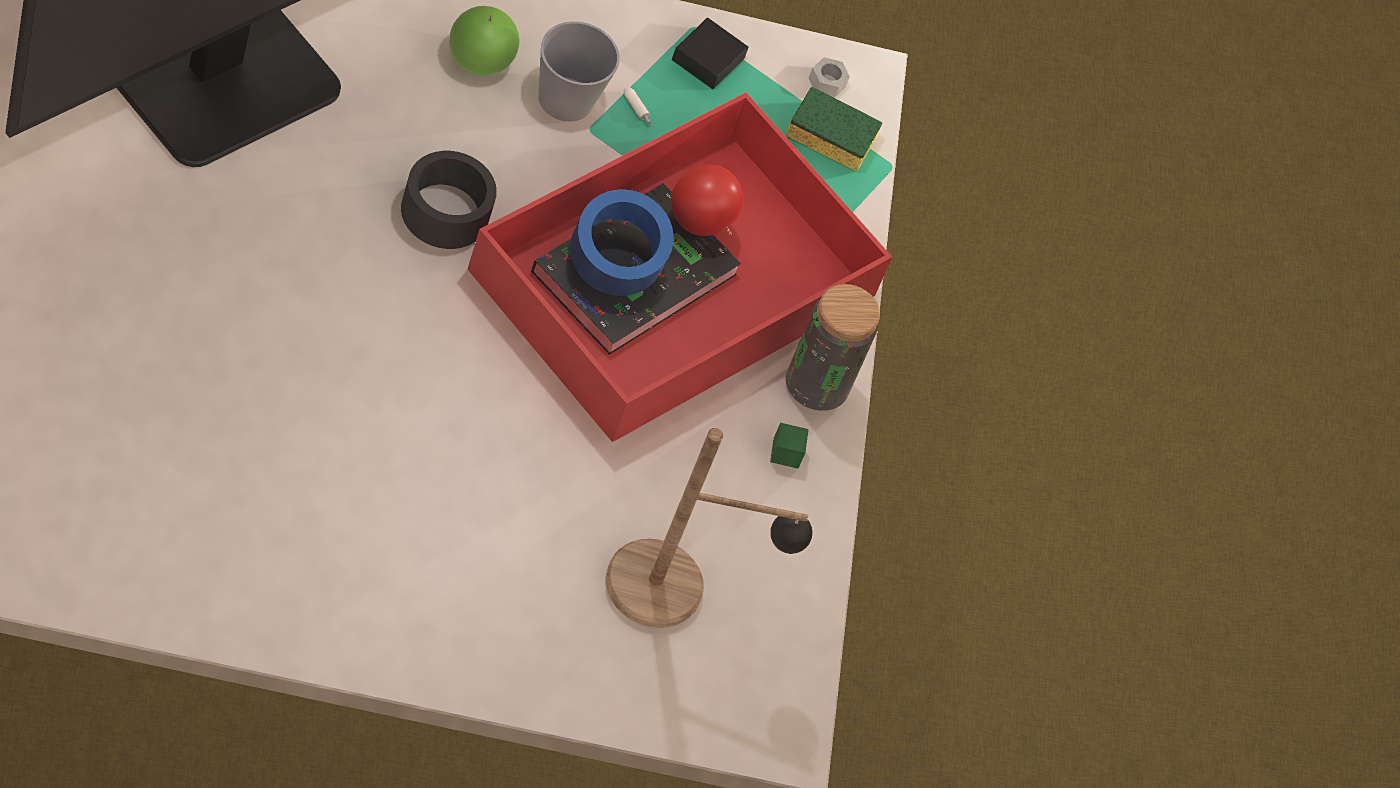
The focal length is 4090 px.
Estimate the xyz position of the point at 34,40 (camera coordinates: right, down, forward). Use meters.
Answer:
(-0.679, -0.361, 4.176)

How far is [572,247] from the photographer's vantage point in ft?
14.566

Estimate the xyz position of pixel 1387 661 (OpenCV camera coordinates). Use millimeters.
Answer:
(902, 351, 5373)

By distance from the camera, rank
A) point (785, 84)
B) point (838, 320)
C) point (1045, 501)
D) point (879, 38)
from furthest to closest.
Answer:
point (879, 38) → point (1045, 501) → point (785, 84) → point (838, 320)

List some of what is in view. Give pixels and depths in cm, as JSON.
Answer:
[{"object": "cup", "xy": [575, 69], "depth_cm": 461.6}]

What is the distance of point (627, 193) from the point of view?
443.6cm

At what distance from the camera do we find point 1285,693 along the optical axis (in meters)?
5.309

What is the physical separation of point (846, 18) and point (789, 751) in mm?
1823

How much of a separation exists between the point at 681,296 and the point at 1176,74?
63.27 inches

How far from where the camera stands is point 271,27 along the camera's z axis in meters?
4.564

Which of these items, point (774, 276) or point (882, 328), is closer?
point (774, 276)

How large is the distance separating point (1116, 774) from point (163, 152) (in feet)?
5.002

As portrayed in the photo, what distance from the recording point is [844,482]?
173.43 inches

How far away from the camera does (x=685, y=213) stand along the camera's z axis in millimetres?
4466

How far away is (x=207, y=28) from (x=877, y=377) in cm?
135.2

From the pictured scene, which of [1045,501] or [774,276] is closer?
[774,276]

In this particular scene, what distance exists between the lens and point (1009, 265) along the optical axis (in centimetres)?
560.2

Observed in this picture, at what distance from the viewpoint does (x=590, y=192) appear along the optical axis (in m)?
4.494
